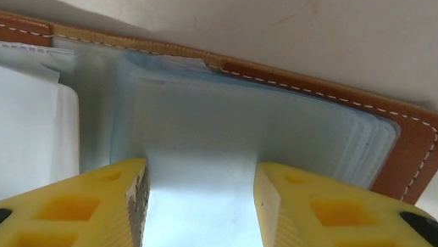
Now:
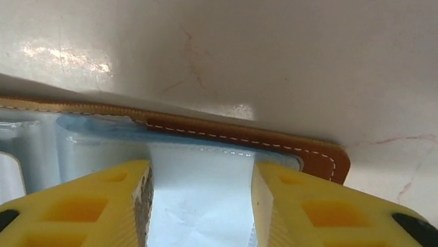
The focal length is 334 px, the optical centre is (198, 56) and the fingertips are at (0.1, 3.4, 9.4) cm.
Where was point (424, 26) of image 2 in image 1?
out of view
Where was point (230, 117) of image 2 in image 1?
[331, 67]
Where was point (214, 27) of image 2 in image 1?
out of view
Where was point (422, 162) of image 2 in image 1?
out of view
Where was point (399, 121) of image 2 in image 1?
out of view
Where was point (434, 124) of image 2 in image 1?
out of view
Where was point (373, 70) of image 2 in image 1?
out of view
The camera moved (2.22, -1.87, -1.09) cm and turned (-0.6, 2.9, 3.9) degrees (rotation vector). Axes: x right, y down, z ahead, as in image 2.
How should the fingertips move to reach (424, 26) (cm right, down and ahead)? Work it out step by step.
Match in image 1: out of view, so can't triangulate
Depth by eye ≈ 7.8 cm
Right of the camera = (x − centre x) × depth ÷ focal length = (424 − 198) × 7.8 ÷ 334 = 5.3 cm
Down from the camera = (y − centre y) × depth ÷ focal length = (26 − 56) × 7.8 ÷ 334 = -0.7 cm
Offset = (right, down, depth) − fingertips = (5.3, -0.7, 7.8) − (0.1, 3.4, 9.4) = (5.2, -4.1, -1.6) cm
If I closed now, would that point be between the fingertips? no
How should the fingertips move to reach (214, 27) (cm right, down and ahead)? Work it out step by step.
Match in image 1: out of view, so can't triangulate
Depth by eye ≈ 8.2 cm
Right of the camera = (x − centre x) × depth ÷ focal length = (214 − 198) × 8.2 ÷ 334 = 0.4 cm
Down from the camera = (y − centre y) × depth ÷ focal length = (27 − 56) × 8.2 ÷ 334 = -0.7 cm
Offset = (right, down, depth) − fingertips = (0.4, -0.7, 8.2) − (0.1, 3.4, 9.4) = (0.3, -4.1, -1.2) cm
If I closed now, would that point be between the fingertips? no
